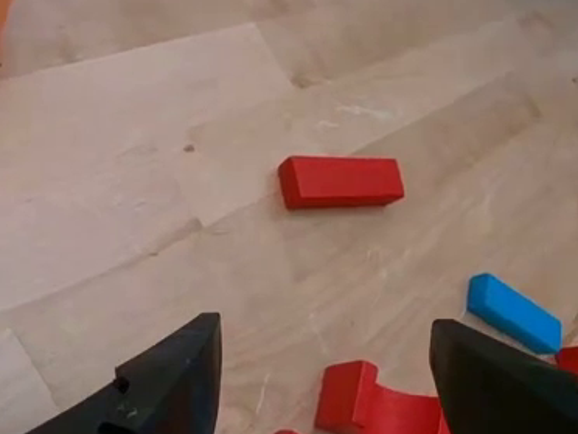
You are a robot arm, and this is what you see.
Question: Suppose a toy car drives from the blue block located at (x=502, y=307) straight to the photo's right side. Does it have to cross the middle of the photo? Answer in JSON.
Answer: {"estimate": "no"}

Question: Is it accurate to tell a viewer of this photo that the red block located at (x=322, y=181) sits on the left side of the blue block located at (x=502, y=307)? Answer in JSON.
Answer: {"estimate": "yes"}

Question: After applying np.flipud to the image, which would appear lower, the red block located at (x=322, y=181) or the blue block located at (x=502, y=307)? Answer in JSON.
Answer: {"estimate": "the red block"}

